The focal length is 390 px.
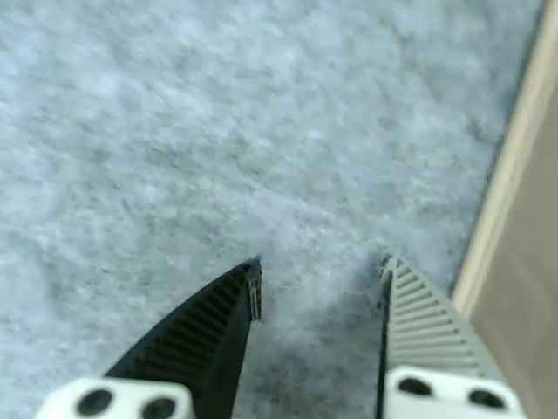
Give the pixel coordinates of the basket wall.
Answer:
[514, 192]

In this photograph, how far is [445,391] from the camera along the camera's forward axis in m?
0.07

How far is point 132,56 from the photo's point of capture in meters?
0.10

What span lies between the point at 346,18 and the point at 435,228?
0.203 ft

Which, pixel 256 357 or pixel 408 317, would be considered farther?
pixel 256 357

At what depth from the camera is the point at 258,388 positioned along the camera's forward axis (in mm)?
142

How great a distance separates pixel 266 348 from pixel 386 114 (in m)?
0.09

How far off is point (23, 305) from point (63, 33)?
0.285 ft

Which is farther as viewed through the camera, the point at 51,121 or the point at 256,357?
the point at 256,357

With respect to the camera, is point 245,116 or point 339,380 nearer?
point 245,116

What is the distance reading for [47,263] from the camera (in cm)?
12.1

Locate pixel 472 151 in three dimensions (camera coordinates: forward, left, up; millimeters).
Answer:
(105, -51, 15)

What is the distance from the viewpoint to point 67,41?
0.314 ft

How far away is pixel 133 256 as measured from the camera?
4.72 inches

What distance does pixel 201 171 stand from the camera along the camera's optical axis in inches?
4.28

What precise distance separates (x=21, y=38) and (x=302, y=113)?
0.07 m

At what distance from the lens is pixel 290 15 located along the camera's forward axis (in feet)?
0.30

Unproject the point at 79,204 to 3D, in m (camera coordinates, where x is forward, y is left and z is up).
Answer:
(0.113, 0.057, 0.001)
